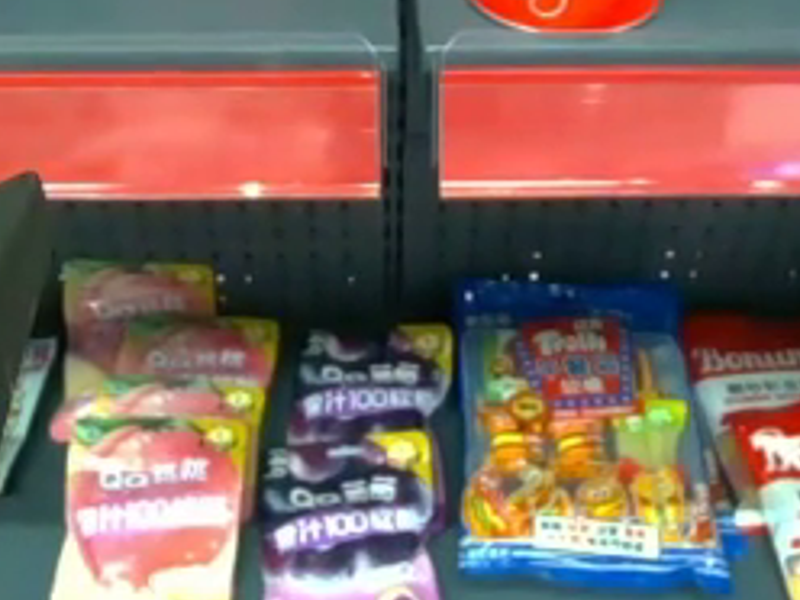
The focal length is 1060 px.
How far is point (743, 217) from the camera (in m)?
0.771
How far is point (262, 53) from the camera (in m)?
0.324
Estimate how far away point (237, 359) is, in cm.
73.5
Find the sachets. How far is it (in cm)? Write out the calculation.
Position in the image: (337, 537)
Edge pixels: (262, 497), (439, 502)
Size in the image = sqrt((439 - 262)^2 + (502 - 497)^2) = 177 px
Physical size ≈ 11.4 cm
Distance from the camera = focal length * physical size / size in the image = 1060 * 11.4 / 177 = 68.3 cm
